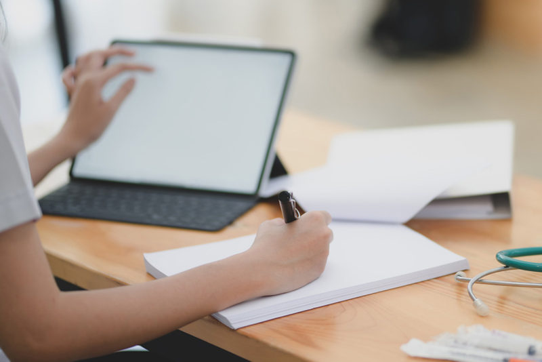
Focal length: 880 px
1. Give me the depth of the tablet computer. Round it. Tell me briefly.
The depth at the tablet computer is 128 cm.
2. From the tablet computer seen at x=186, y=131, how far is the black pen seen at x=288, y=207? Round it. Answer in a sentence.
Between the tablet computer seen at x=186, y=131 and the black pen seen at x=288, y=207, the distance is 35 cm.
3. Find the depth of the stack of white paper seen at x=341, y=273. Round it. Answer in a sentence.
Along the camera's viewing axis, the stack of white paper seen at x=341, y=273 is 99 cm out.
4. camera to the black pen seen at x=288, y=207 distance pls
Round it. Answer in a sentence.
The camera is separated from the black pen seen at x=288, y=207 by 97 cm.
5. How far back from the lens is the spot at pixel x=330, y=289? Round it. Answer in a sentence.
Measured from the camera, the spot at pixel x=330, y=289 is 96 cm away.
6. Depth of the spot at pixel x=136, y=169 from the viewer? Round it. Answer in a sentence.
The depth at the spot at pixel x=136, y=169 is 128 cm.
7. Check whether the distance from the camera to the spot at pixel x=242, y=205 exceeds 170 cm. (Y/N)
N
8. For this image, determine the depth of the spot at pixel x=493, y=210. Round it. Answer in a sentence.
In this image, the depth of the spot at pixel x=493, y=210 is roughly 115 cm.
